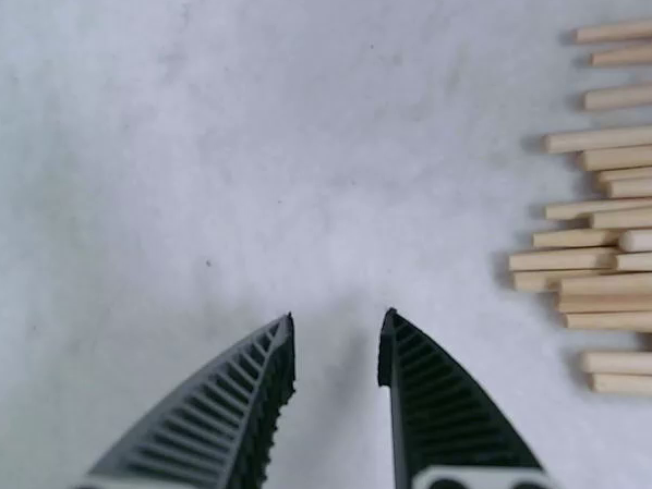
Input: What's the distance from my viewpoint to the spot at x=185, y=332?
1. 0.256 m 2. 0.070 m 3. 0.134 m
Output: 3
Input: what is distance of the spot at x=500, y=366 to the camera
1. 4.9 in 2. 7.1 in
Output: 1
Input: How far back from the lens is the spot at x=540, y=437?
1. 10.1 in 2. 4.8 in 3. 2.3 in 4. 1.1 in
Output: 2
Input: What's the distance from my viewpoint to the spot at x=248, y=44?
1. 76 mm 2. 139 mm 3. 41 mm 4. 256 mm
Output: 2
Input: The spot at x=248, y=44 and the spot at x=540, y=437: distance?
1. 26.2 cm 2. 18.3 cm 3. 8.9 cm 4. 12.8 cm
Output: 4
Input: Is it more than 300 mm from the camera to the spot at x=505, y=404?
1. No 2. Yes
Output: 1
